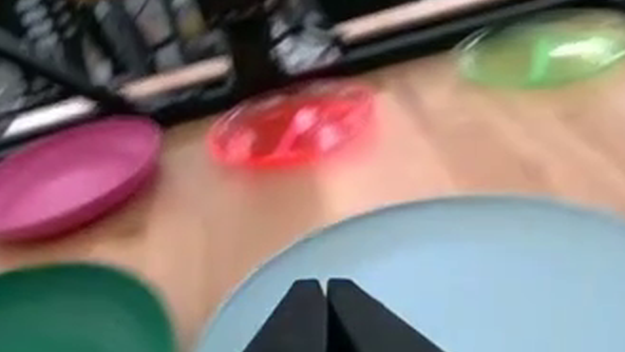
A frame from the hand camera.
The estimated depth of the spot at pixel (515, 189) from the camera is 423 millimeters.
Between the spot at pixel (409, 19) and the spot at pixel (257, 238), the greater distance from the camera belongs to the spot at pixel (409, 19).
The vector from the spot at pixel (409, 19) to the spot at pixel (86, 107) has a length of 394 millimeters.
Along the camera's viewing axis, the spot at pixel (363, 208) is 444 millimeters out.
